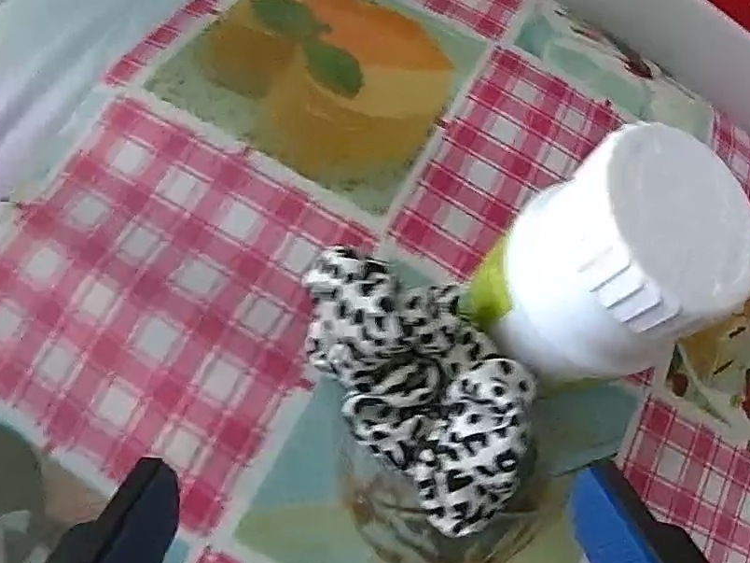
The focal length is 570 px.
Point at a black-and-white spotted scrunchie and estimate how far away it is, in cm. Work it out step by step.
Position in the image: (433, 398)
Edge pixels: (320, 255), (513, 492)
Size in the image = sqrt((513 - 320)**2 + (492 - 255)**2) = 306 px
Physical size ~ 8.3 cm
Distance = focal length * physical size / size in the image = 570 * 8.3 / 306 = 15.5 cm
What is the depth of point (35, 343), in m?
0.171
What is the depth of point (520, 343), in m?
0.155
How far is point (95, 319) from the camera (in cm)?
17.9
